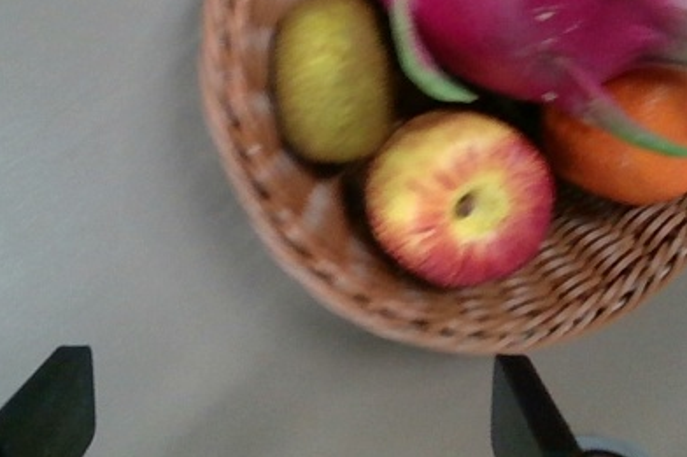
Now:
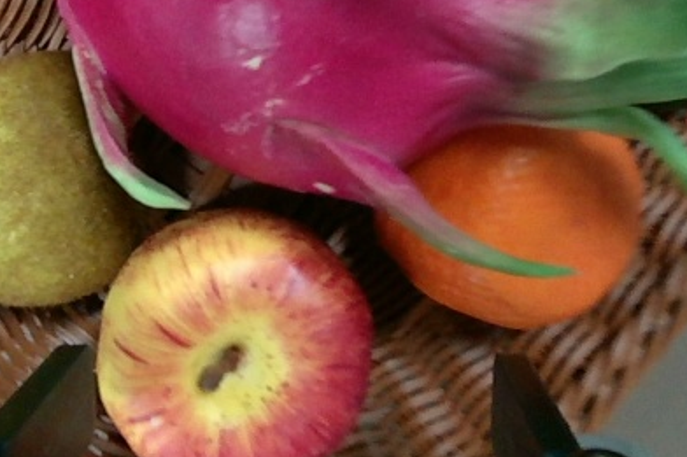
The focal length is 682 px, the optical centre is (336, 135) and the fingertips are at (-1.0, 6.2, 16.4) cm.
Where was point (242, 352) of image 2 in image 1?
[474, 197]
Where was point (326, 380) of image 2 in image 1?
[532, 217]
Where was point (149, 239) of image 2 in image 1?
[406, 125]
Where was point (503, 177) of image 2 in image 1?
[653, 100]
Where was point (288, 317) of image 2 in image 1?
[512, 176]
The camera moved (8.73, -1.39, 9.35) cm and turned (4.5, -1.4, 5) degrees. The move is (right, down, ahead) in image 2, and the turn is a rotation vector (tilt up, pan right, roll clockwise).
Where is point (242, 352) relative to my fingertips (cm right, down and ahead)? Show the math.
In image 1: (474, 197)
Lens distortion: small
Corrected for the turn = (474, 197) rotated by (-4.5, 1.4, -5) degrees = (500, 239)
Disparity in x = 500 − 242 = 258 px
Pixels from centre = 500 − 336 = 164 px
Depth = (focal length × move right − pixels from centre × move ahead) / disparity = (682 × 8.73 − 164 × 9.35) / 258 = (5953.86 − 1533.4) / 258 = 4420.46 / 258 = 17.1 cm
Right of the camera = (x − centre x) × depth / focal length = (242 − 336) × 17.1 / 682 = -2.4 cm
Down from the camera = (y − centre y) × depth / focal length = (352 − 135) × 17.1 / 682 = 5.4 cm
Offset = (right, down, depth) − fingertips = (-2.4, 5.4, 17.1) − (-1.0, 6.2, 16.4) = (-1.4, -0.8, 0.7) cm
Is that point where the fingertips would close? maybe
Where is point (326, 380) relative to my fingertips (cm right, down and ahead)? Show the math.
In image 1: (532, 217)
Lens distortion: small
Corrected for the turn = (532, 217) rotated by (-4.5, 1.4, -5) degrees = (561, 254)
Disparity in x = 561 − 326 = 235 px
Pixels from centre = 561 − 336 = 225 px
Depth = (focal length × move right − pixels from centre × move ahead) / disparity = (682 × 8.73 − 225 × 9.35) / 235 = (5953.86 − 2103.75) / 235 = 3850.11 / 235 = 16.4 cm
Right of the camera = (x − centre x) × depth / focal length = (326 − 336) × 16.4 / 682 = -0.2 cm
Down from the camera = (y − centre y) × depth / focal length = (380 − 135) × 16.4 / 682 = 5.9 cm
Offset = (right, down, depth) − fingertips = (-0.2, 5.9, 16.4) − (-1.0, 6.2, 16.4) = (0.8, -0.3, 0.0) cm
Is that point where the fingertips would close? yes
